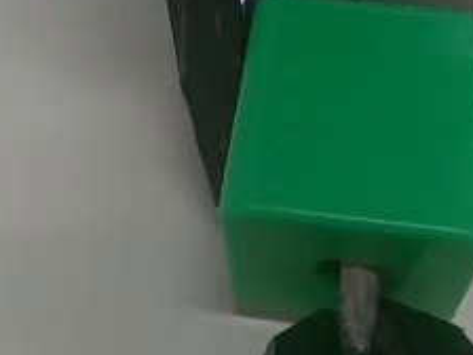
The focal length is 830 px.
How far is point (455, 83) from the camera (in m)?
0.089
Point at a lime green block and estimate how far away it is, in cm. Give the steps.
Pixel: (364, 136)
Edge pixels: (354, 260), (367, 3)
Span in pixels = sqrt((367 - 354)^2 + (260 - 3)^2) = 257 px
Actual span ≈ 2.9 cm
Distance from the camera = focal length * actual span / span in pixels = 830 * 2.9 / 257 = 9.4 cm
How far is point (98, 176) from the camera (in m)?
0.116
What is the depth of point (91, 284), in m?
0.109
